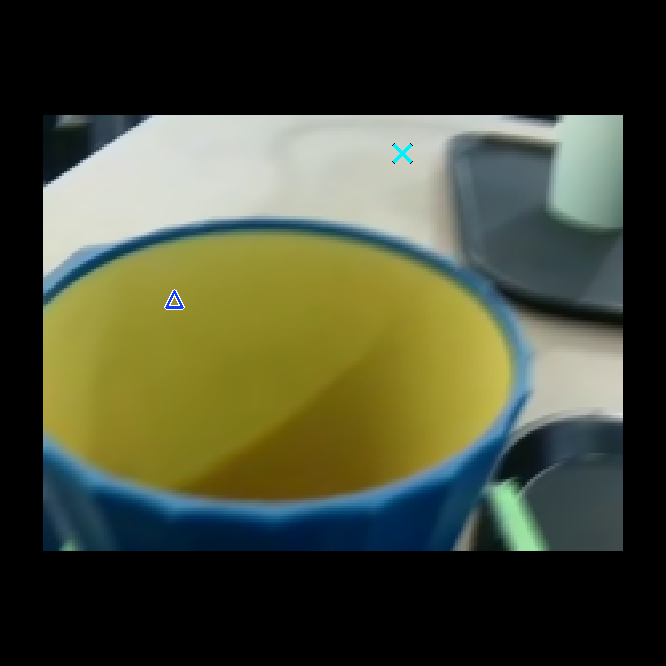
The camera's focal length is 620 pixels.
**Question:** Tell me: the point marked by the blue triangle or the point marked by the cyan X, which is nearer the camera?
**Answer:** The point marked by the blue triangle.

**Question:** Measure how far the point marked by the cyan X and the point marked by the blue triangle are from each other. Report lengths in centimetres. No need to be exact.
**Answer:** 50 centimeters.

